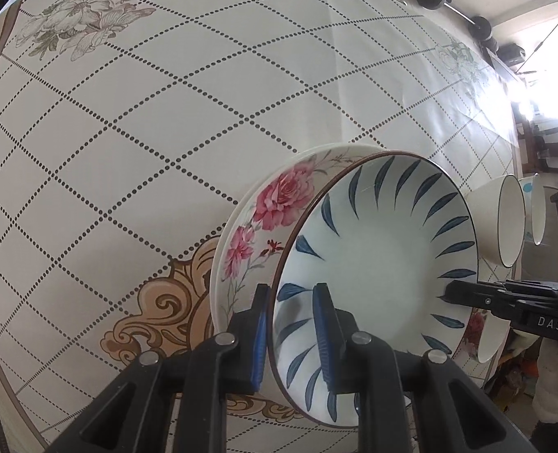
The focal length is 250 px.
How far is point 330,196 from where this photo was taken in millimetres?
124

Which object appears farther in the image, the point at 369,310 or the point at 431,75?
the point at 431,75

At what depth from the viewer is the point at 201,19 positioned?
0.151 m

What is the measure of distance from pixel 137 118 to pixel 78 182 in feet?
0.210

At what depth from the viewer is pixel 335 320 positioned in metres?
0.088

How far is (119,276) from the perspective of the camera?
0.150m

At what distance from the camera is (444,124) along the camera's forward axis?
0.228 metres

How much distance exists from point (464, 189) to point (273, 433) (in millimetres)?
351

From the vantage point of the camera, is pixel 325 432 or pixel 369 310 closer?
pixel 369 310

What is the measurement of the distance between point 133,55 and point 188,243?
0.158 m

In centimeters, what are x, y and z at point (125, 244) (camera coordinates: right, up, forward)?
(-10.7, -1.3, 15.1)

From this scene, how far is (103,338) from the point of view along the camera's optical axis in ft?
0.477

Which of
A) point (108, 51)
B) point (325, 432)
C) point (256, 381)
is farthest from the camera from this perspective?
point (325, 432)

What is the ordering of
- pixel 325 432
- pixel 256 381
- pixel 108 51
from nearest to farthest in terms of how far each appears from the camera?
pixel 256 381 < pixel 108 51 < pixel 325 432

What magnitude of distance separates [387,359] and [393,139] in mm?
202

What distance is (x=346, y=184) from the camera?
12.6 cm

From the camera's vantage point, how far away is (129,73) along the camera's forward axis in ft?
0.461

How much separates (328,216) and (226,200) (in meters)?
0.075

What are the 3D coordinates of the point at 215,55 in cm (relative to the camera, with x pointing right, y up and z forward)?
(-5.2, 13.3, 15.8)

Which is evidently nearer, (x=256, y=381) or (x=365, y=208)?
(x=256, y=381)

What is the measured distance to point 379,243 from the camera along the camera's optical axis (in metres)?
0.147

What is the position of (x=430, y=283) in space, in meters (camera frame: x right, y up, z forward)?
(0.117, -0.045, 0.165)

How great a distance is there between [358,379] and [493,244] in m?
0.250
